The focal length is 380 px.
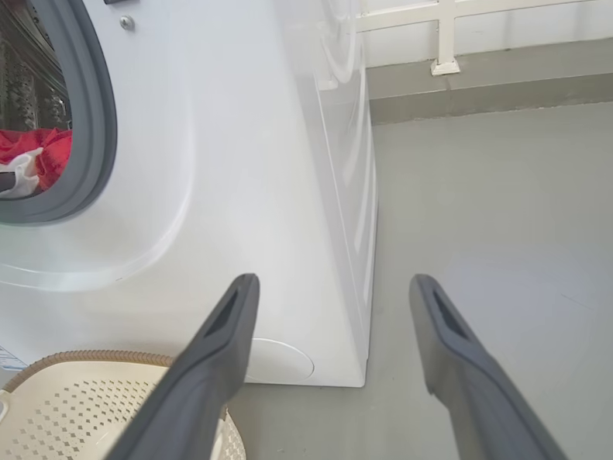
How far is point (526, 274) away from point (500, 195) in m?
0.177

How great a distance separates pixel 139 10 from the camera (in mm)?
207

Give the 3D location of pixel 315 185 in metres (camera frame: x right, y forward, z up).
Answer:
(0.006, 0.245, 0.029)

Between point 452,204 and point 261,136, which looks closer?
point 261,136

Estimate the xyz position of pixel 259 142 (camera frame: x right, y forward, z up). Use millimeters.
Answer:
(-28, 229, 53)

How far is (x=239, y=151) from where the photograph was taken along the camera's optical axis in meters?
0.237

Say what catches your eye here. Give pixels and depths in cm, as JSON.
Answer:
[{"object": "big white front-loading washing machine", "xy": [230, 178], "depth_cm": 25.2}]

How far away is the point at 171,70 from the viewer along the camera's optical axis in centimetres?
22.5

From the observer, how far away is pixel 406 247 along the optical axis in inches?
23.38

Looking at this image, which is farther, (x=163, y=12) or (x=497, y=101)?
(x=497, y=101)

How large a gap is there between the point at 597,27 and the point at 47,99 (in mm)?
1119

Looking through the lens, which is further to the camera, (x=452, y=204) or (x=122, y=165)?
(x=452, y=204)

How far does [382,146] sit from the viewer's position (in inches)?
31.56

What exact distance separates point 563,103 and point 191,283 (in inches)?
33.50

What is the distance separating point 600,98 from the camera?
0.767m

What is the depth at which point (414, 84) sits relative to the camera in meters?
0.820

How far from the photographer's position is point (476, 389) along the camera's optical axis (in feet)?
0.227

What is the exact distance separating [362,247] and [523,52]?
0.779 meters
